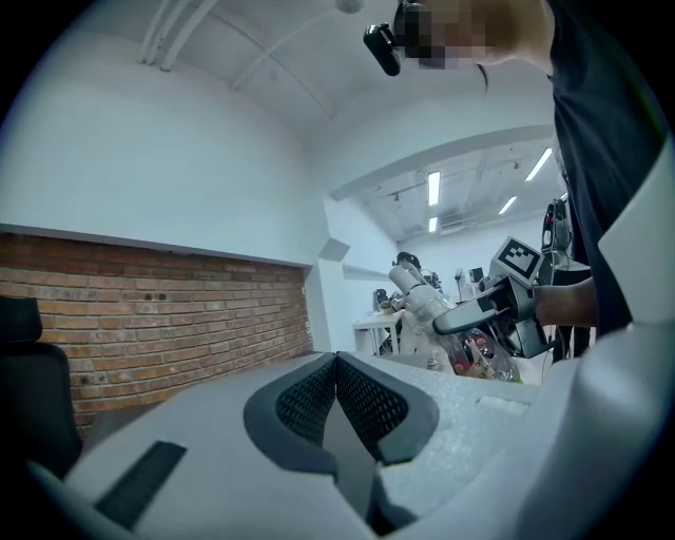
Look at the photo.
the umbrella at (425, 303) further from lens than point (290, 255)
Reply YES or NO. NO
